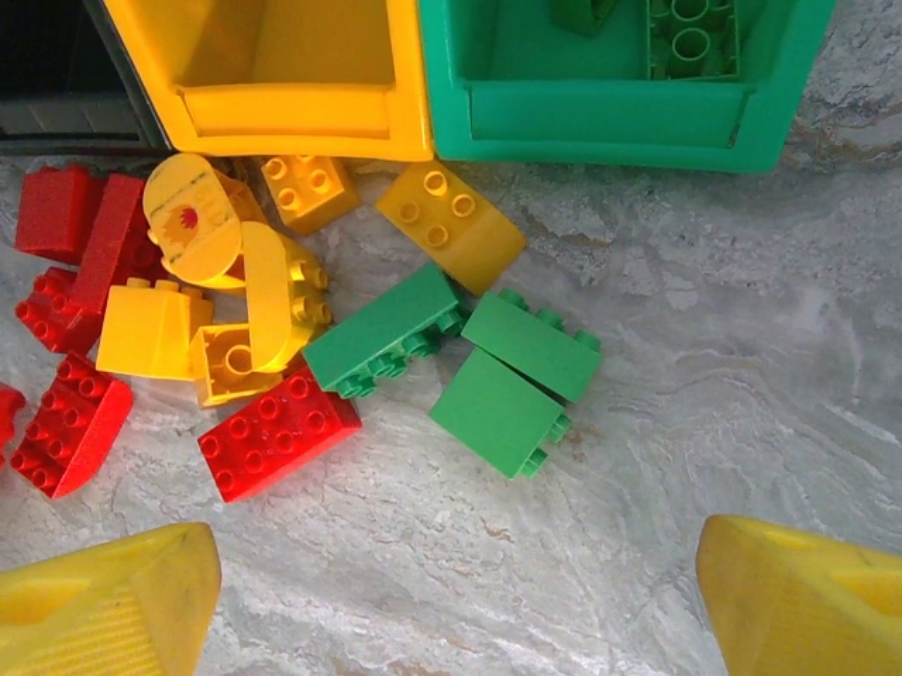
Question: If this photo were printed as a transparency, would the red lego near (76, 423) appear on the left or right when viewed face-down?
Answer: right

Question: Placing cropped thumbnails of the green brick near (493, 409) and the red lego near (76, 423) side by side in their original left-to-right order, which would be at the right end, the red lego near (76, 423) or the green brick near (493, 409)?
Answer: the green brick

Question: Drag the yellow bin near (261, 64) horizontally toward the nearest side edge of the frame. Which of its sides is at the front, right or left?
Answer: left

